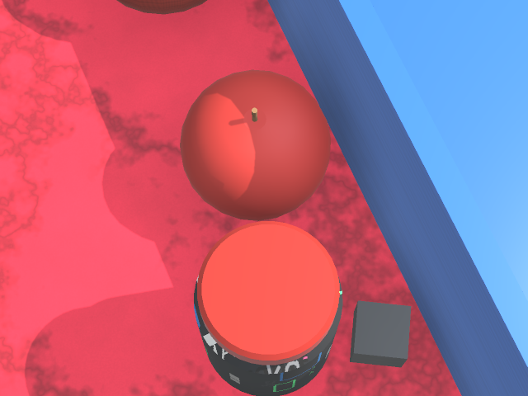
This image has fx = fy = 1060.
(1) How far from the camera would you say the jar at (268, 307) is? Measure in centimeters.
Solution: approx. 41.2 centimeters
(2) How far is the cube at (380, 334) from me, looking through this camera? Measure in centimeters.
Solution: approx. 48.1 centimeters
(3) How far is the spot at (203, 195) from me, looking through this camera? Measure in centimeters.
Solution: approx. 48.9 centimeters
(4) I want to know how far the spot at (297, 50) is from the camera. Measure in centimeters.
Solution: approx. 54.0 centimeters
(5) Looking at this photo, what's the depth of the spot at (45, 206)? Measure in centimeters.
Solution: approx. 52.6 centimeters
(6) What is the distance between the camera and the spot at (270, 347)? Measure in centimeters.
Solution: approx. 40.7 centimeters
